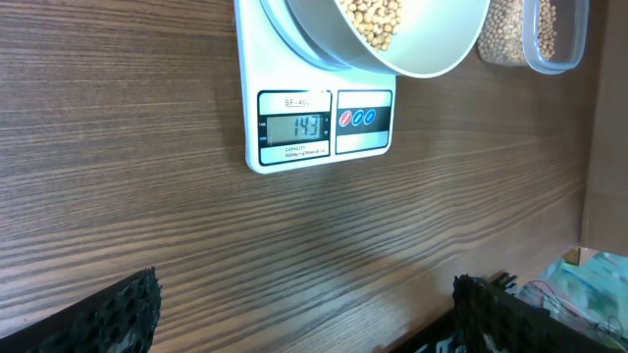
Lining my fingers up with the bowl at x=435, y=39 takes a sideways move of 0.09 metres to the right.
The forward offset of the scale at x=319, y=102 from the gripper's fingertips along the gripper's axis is 0.18 metres.
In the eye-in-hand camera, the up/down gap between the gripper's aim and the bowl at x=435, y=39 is 0.06 metres up.
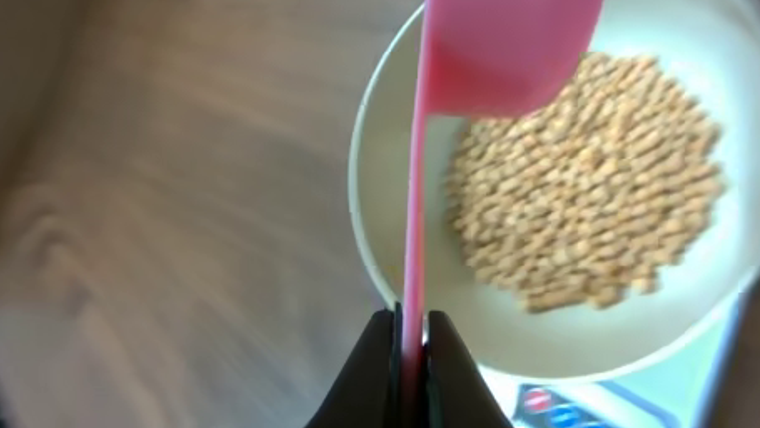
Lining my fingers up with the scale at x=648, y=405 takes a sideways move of 0.10 metres to the right.
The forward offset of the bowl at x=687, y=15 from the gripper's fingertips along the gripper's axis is 0.13 metres.
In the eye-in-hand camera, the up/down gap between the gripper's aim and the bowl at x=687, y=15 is 0.03 metres up.
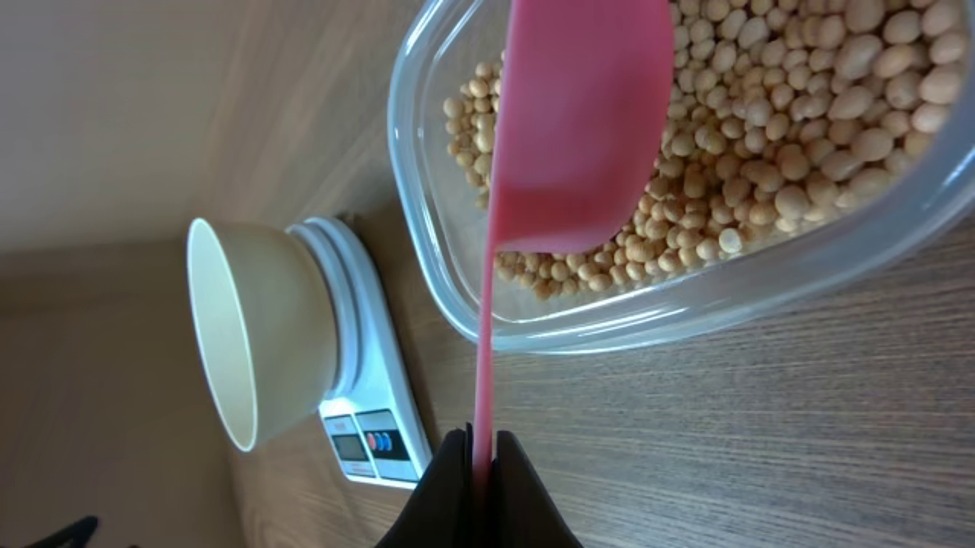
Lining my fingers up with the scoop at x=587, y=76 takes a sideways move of 0.02 metres to the right.
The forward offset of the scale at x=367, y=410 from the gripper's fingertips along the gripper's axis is 0.22 metres.
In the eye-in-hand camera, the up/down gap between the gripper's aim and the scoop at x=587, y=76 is 0.07 metres up.
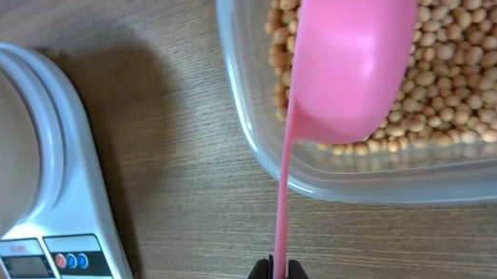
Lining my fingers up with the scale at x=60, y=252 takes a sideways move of 0.19 metres to the left.
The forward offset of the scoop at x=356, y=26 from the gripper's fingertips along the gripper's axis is 0.03 metres.
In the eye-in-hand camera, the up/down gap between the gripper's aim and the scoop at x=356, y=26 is 0.07 metres up.
